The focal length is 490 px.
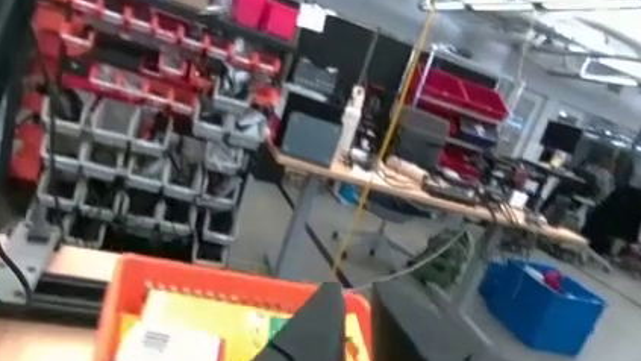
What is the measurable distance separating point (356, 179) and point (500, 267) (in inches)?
56.69

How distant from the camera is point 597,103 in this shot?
15.780 feet

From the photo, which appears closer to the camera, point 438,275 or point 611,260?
point 438,275

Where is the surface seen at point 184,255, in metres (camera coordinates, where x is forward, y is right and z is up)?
(2.290, -0.640, -0.354)

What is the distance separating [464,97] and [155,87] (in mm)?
2616

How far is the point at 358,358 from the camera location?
0.239 m

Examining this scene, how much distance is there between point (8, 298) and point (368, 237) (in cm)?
322.6

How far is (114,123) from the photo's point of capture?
2.096 m

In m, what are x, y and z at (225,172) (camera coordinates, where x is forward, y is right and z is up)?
(2.187, -0.421, 0.033)

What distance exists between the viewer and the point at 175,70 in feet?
7.054

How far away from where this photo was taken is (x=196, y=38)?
7.102 ft

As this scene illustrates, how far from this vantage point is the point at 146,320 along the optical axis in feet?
0.728

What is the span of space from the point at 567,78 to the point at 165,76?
3999 millimetres

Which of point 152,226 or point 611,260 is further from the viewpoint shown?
point 611,260

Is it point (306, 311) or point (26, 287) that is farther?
point (26, 287)

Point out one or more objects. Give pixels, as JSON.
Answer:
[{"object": "green label", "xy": [278, 328]}]

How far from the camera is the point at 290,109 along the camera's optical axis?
7.150 ft

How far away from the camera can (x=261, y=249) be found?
2.958 metres
